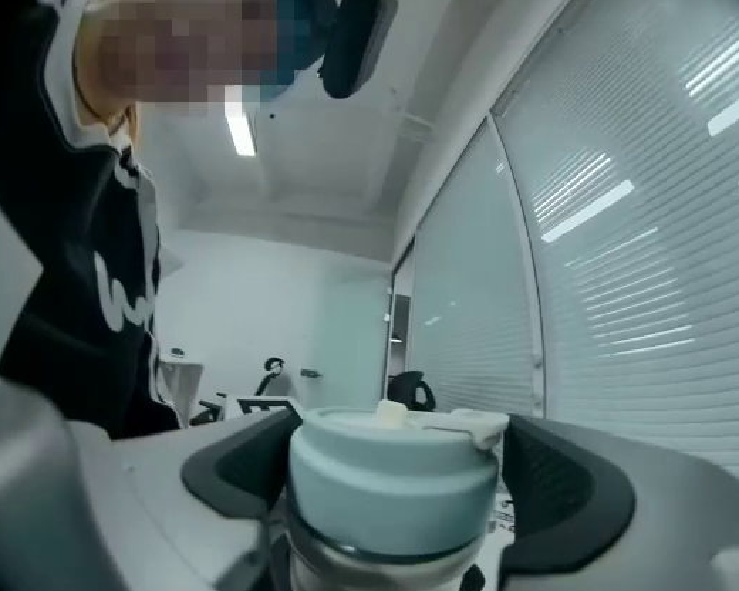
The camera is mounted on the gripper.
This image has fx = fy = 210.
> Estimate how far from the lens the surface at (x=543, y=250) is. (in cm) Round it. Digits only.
50
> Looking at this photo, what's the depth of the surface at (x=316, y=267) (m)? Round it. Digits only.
2.75
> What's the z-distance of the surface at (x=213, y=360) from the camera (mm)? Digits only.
2221
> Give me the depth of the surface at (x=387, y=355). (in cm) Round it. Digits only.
245
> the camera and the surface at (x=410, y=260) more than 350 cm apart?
no
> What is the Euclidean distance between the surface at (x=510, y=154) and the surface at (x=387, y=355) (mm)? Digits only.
2222
